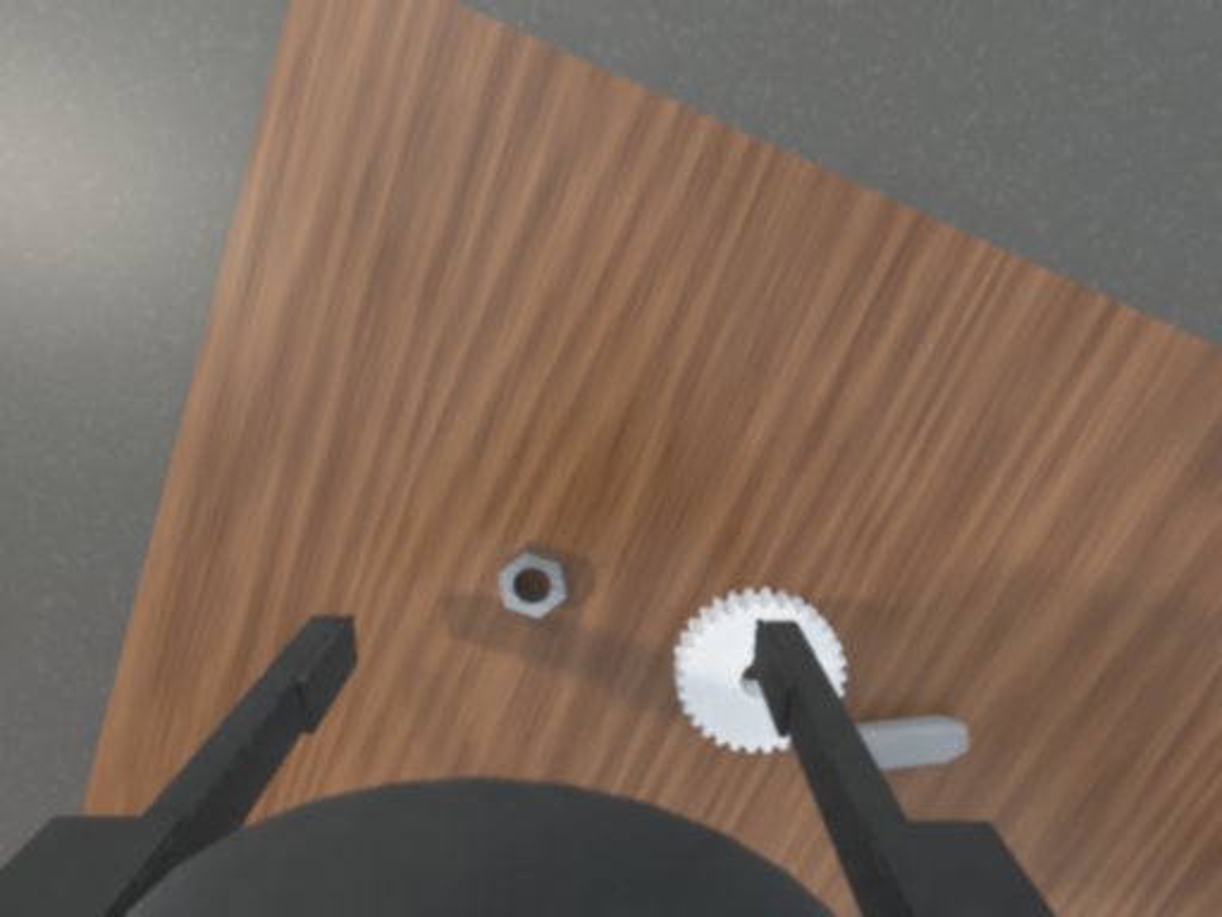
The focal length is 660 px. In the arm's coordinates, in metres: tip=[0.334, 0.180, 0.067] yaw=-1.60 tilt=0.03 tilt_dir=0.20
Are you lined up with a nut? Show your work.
Nut: pixel (523, 593)
Where the gripper would land: (563, 593)
Gap right in the image ≈ -0.010 m
Gap up in the image ≈ 0.002 m
Image right, in the arm's axes = (cos(yaw), sin(yaw)) = (cos(-1.60), sin(-1.60)) = (-0.029, -1.000)
Image up, in the arm's axes = (-sin(yaw), cos(yaw)) = (1.000, -0.029)
Move = gap right · image right + gap up · image up = -0.010 · (-0.029, -1.000) + 0.002 · (1.000, -0.029) = (0.002, 0.010) m
Target = tip + move = (0.334, 0.180) + (0.002, 0.010) = (0.336, 0.190) m
Distance to move = √(0.002² + 0.010²) = 0.010 m
Lined up (within 0.02 m)? 0.010 < 0.02, so yes
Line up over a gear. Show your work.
Gear: pixel (726, 655)
Where the gripper would land: (563, 593)
Gap right in the image ≈ 0.043 m
Gap up in the image ≈ -0.014 m
Image right, in the arm's axes = (cos(yaw), sin(yaw)) = (cos(-1.60), sin(-1.60)) = (-0.029, -1.000)
Image up, in the arm's axes = (-sin(yaw), cos(yaw)) = (1.000, -0.029)
Move = gap right · image right + gap up · image up = 0.043 · (-0.029, -1.000) + (-0.014) · (1.000, -0.029) = (-0.015, -0.043) m
Target = tip + move = (0.334, 0.180) + (-0.015, -0.043) = (0.319, 0.137) m
Distance to move = √((-0.015)² + (-0.043)²) = 0.046 m
Already lined up (within 0.02 m)? 0.046 ≥ 0.02, so no
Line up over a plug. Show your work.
Plug: pixel (915, 741)
Where the gripper would land: (563, 593)
Gap right in the image ≈ 0.098 m
Gap up in the image ≈ -0.040 m
Image right, in the arm's axes = (cos(yaw), sin(yaw)) = (cos(-1.60), sin(-1.60)) = (-0.029, -1.000)
Image up, in the arm's axes = (-sin(yaw), cos(yaw)) = (1.000, -0.029)
Move = gap right · image right + gap up · image up = 0.098 · (-0.029, -1.000) + (-0.040) · (1.000, -0.029) = (-0.043, -0.097) m
Target = tip + move = (0.334, 0.180) + (-0.043, -0.097) = (0.291, 0.083) m
Distance to move = √((-0.043)² + (-0.097)²) = 0.106 m
Already lined up (within 0.02 m)? 0.106 ≥ 0.02, so no
